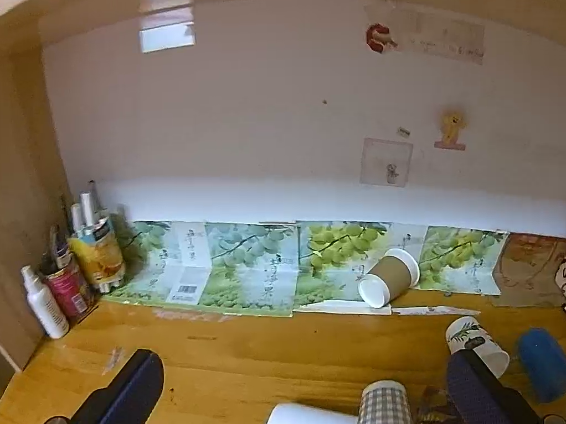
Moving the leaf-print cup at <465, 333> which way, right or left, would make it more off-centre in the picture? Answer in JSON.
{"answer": "right"}

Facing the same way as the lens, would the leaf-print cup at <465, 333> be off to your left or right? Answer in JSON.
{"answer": "right"}

